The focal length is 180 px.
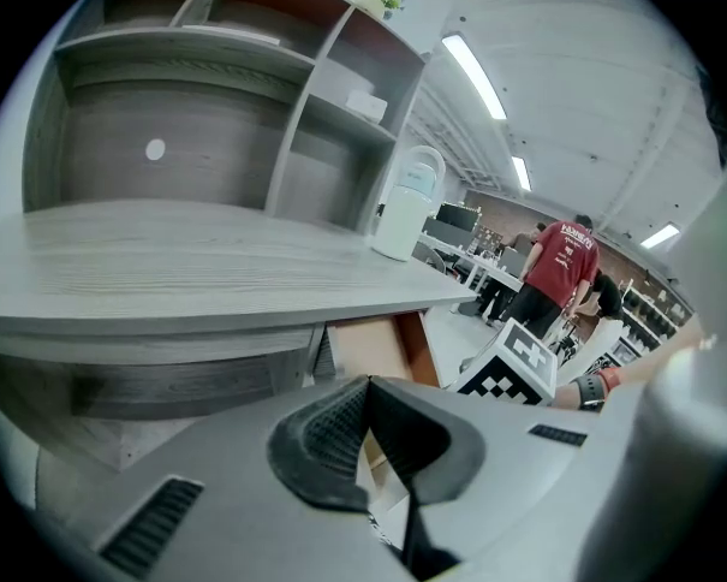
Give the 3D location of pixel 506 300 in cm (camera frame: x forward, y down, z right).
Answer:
(213.7, 12.9, 198.1)

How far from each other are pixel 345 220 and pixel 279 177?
0.263 meters

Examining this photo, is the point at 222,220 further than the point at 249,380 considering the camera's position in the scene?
No

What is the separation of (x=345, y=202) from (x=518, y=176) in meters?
4.399

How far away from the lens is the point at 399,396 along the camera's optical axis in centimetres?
8.0

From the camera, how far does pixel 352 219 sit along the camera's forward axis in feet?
1.709

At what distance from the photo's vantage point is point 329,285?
151 mm

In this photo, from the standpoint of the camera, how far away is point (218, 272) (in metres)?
0.110

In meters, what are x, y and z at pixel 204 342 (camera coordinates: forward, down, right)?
(0.119, 0.043, -0.131)

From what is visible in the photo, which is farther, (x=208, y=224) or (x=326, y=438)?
(x=208, y=224)

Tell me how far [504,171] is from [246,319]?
15.570ft

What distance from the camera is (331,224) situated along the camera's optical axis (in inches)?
19.12

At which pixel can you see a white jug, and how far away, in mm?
[406,205], 289 mm

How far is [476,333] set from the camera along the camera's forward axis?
1856 millimetres

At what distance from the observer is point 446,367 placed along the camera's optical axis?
1.223 metres

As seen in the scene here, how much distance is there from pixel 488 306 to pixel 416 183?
2.671 meters

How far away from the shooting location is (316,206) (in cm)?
47.9

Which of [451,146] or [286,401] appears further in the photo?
[451,146]
